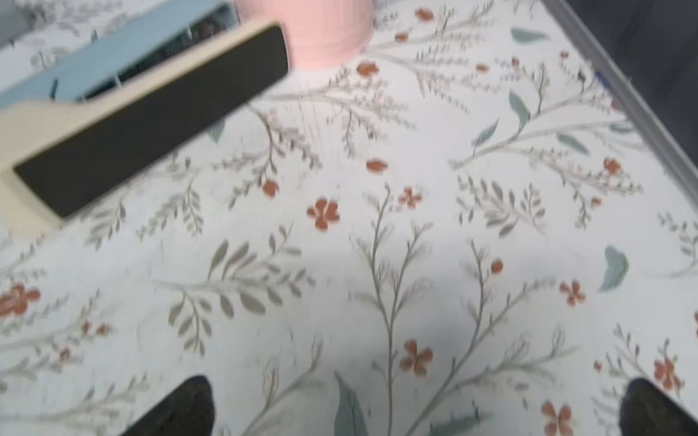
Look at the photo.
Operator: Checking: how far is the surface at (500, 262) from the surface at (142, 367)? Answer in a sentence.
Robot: The actual distance between the surface at (500, 262) and the surface at (142, 367) is close to 0.160 m.
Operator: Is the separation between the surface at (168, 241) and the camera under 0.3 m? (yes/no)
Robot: yes
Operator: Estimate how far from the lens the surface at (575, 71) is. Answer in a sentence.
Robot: The depth of the surface at (575, 71) is 0.272 m.
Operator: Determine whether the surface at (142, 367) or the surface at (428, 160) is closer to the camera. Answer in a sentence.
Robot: Between the surface at (142, 367) and the surface at (428, 160), the lens is nearest to the surface at (142, 367).
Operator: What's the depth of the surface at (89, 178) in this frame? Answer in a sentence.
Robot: The depth at the surface at (89, 178) is 0.210 m.
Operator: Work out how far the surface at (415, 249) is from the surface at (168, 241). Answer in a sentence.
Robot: The 3D distance between the surface at (415, 249) and the surface at (168, 241) comes to 0.116 m.
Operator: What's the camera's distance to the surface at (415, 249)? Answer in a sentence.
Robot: In this image, the depth of the surface at (415, 249) is roughly 0.207 m.
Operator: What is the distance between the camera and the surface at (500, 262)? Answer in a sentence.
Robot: The estimated depth of the surface at (500, 262) from the camera is 0.203 m.
